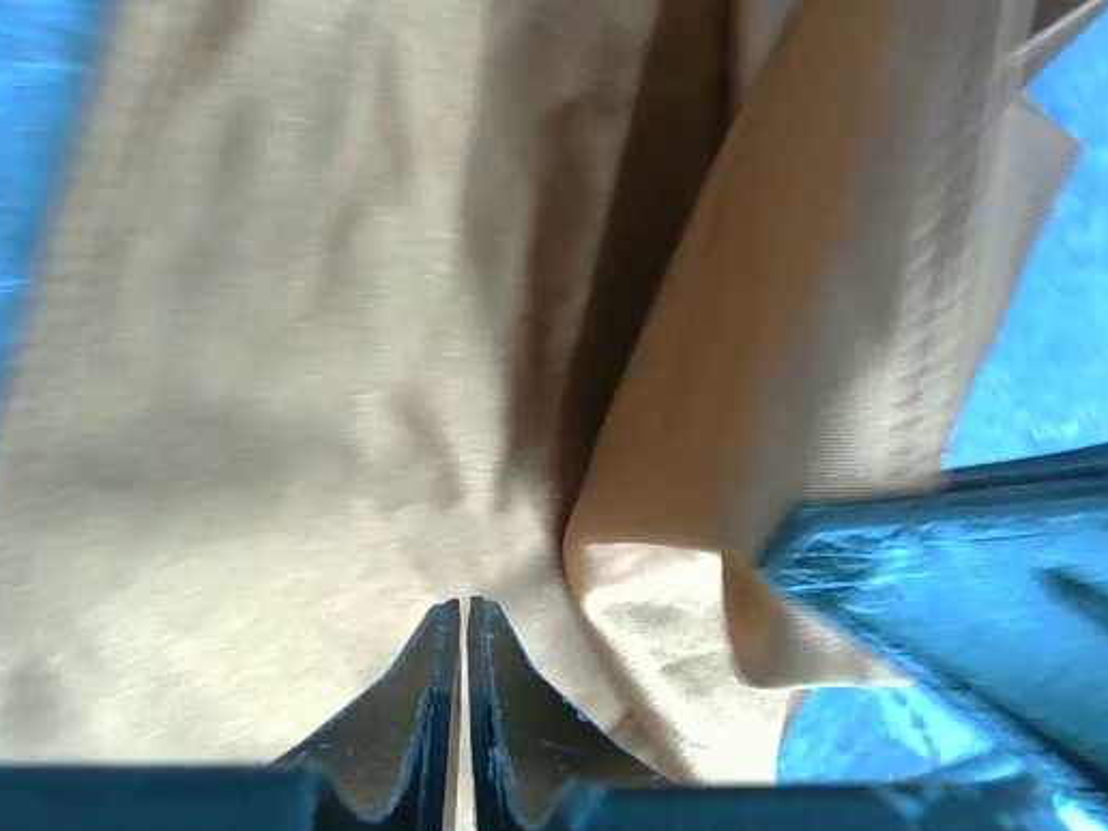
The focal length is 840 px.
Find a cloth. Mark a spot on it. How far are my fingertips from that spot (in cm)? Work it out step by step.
Where the fingertips would meet: at (462, 624), depth ≈ 14.9 cm
Cloth: at (370, 245), depth ≈ 15.4 cm
Ahead = object depth - fingertip depth = 15.4 - 14.9 = 0.5 cm
Right of the fingertips ≈ -1.7 cm
Down from the fingertips ≈ -6.9 cm
Straight-line distance = √(ahead² + right² + down²) = √(0.5² + (-1.7)² + (-6.9)²) = 7.1 cm
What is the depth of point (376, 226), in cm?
15.3
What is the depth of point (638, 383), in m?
0.188
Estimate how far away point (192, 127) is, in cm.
13.1
